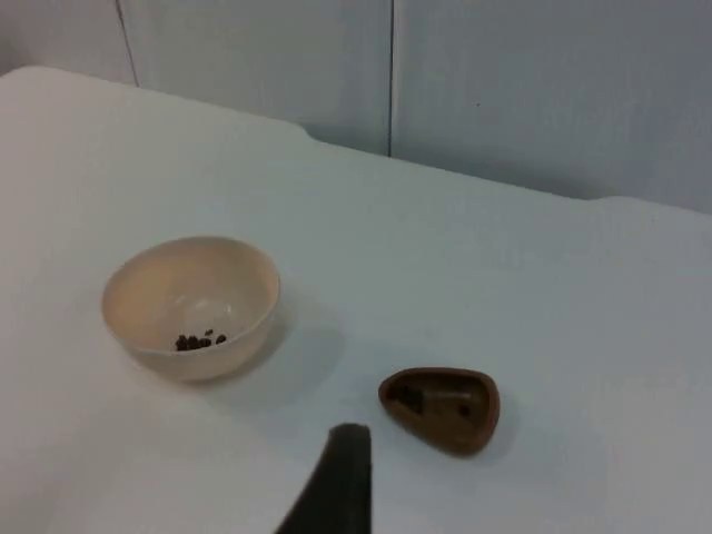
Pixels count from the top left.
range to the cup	54 centimeters
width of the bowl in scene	14 centimeters
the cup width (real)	6 centimeters
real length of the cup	9 centimeters
